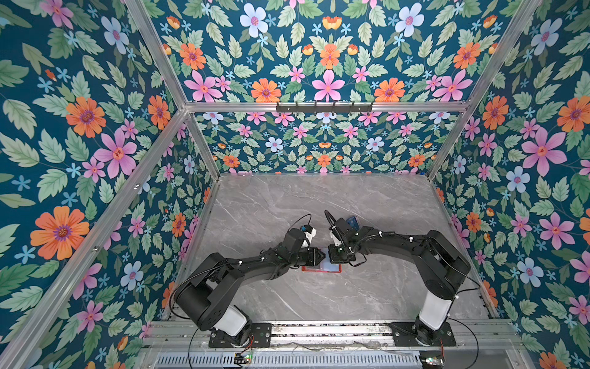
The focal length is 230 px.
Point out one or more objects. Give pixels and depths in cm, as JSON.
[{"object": "metal hook rail", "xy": [352, 109], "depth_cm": 93.2}, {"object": "aluminium front rail", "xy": [158, 338], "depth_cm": 77.6}]
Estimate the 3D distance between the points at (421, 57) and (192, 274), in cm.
98.2
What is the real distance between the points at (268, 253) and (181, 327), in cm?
45.7
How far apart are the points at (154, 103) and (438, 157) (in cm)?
126.9
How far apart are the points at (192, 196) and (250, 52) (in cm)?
67.3
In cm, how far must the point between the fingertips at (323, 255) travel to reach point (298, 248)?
18.7
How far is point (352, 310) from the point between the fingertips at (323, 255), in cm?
21.7
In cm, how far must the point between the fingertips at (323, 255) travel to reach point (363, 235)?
26.1
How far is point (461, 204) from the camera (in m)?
1.036
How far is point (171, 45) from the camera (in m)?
0.788
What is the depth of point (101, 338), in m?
0.609
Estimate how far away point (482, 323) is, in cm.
78.9
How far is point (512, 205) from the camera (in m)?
0.772
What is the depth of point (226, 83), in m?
0.886
